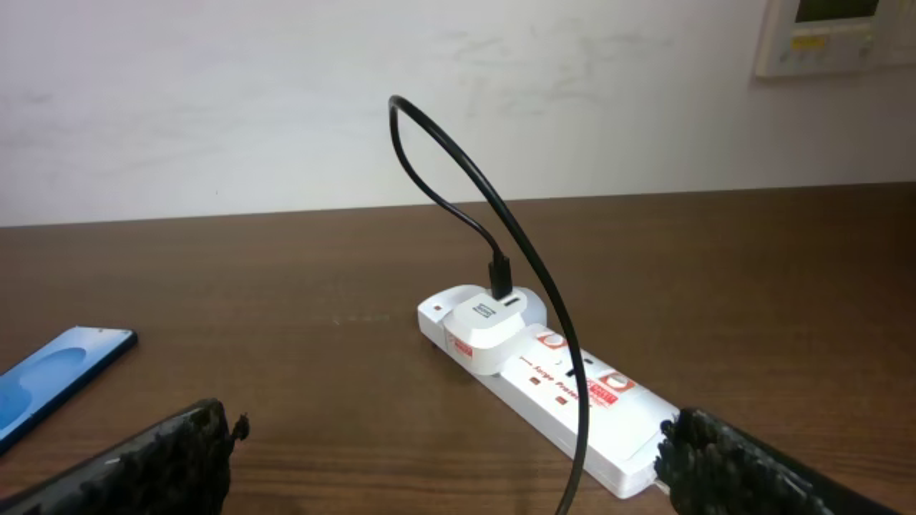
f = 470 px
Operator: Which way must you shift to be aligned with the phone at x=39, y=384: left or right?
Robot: From what I can see, left.
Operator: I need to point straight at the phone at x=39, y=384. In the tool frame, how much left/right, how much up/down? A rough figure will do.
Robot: Go 13 in left and 7 in down.
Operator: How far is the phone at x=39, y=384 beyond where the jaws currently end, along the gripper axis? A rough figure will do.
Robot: Estimated 8 in.
